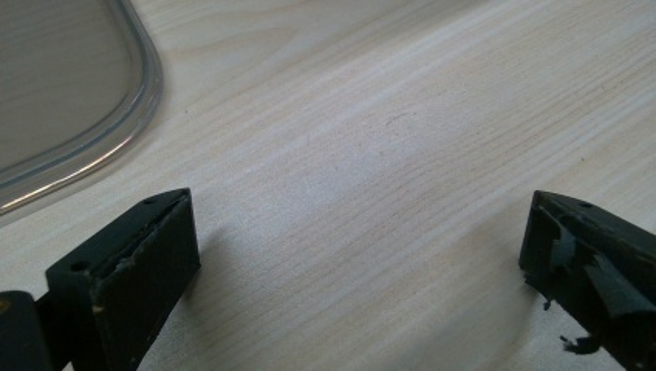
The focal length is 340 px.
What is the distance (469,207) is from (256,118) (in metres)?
0.078

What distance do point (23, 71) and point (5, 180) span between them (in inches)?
2.01

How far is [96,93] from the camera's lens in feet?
0.406

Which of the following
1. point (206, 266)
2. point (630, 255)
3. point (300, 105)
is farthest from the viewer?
point (300, 105)

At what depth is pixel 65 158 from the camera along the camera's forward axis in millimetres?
107

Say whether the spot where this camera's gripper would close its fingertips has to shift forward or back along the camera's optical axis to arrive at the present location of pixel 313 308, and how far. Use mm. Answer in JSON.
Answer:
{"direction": "back", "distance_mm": 22}

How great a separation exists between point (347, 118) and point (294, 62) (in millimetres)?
34

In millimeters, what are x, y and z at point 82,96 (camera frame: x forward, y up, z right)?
(123, 33, -91)

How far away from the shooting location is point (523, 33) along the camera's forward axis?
138 millimetres

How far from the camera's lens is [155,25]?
0.141 meters

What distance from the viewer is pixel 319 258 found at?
3.84 inches

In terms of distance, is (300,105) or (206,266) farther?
(300,105)

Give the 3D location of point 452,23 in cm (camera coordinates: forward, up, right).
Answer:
(14.0, 6.8, 5.2)

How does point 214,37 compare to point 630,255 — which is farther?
point 214,37

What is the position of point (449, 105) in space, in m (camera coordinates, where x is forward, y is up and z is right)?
(0.122, 0.029, 0.044)

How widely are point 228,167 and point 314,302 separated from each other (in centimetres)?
5.2

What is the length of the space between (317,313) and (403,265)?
0.090 feet

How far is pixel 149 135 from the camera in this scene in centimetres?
11.7

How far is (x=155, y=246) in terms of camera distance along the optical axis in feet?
0.224

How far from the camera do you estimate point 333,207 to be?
10.5 centimetres

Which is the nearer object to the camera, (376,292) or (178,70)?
(376,292)

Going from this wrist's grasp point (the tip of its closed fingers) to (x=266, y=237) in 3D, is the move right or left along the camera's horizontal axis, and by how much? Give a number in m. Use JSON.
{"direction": "left", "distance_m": 0.028}

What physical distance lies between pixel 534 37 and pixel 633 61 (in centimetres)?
3.7

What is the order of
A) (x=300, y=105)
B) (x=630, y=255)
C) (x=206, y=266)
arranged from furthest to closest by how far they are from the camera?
(x=300, y=105), (x=206, y=266), (x=630, y=255)

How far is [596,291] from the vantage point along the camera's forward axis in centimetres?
6.1

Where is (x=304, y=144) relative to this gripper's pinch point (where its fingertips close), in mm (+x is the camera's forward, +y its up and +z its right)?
(1, 22, -18)

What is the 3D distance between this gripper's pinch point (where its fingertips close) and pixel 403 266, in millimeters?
26
